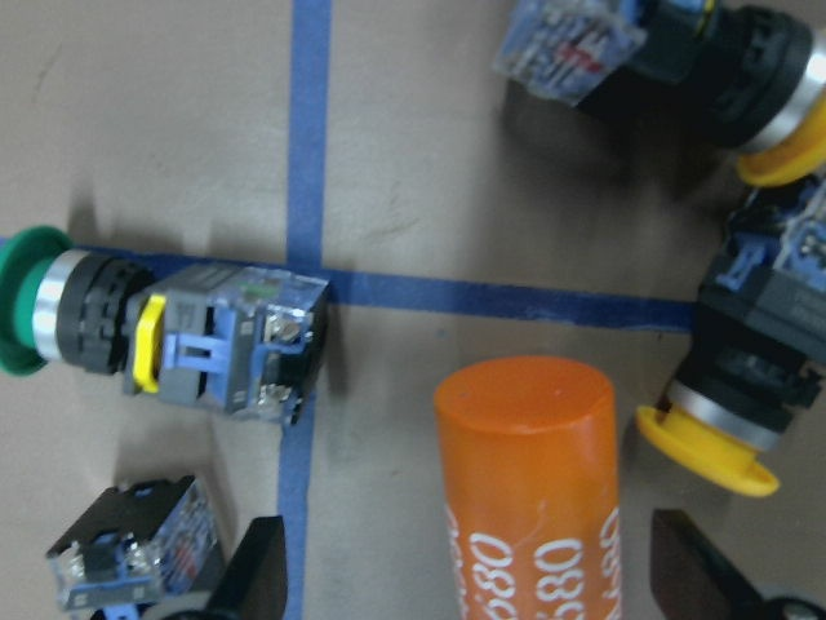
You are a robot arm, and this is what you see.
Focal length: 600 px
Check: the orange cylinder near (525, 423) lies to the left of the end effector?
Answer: no
